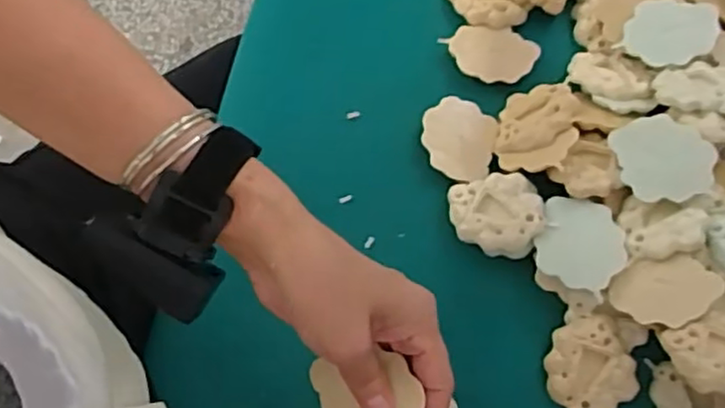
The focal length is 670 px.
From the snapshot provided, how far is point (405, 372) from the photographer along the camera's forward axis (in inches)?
13.55

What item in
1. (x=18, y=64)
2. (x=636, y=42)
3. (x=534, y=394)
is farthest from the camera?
(x=636, y=42)

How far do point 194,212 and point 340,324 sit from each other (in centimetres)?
8.5

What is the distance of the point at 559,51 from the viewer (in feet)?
1.751

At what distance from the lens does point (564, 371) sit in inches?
17.33

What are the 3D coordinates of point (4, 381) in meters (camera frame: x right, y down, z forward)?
(-0.106, 0.052, 0.198)

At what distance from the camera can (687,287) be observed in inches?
16.59

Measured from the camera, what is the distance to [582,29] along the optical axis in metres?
0.535

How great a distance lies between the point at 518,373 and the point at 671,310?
105 mm

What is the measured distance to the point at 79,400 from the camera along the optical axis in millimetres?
261

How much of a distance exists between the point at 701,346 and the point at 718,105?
16.1cm

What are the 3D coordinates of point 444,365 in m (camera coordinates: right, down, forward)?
(0.041, 0.080, 0.334)

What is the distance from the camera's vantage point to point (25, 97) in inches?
11.88

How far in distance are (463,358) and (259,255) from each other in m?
0.199

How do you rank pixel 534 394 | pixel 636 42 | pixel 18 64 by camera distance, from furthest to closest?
pixel 636 42, pixel 534 394, pixel 18 64

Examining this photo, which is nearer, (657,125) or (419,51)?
(657,125)

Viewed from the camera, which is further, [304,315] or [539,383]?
[539,383]

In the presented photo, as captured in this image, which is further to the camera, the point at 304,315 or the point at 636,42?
the point at 636,42

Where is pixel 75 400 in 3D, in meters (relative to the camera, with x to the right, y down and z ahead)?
(-0.110, 0.075, 0.257)

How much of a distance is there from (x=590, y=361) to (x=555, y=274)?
0.197ft

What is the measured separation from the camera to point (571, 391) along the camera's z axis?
43.8 cm

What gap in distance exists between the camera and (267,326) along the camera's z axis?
17.99 inches

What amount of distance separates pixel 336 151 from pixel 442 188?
83mm
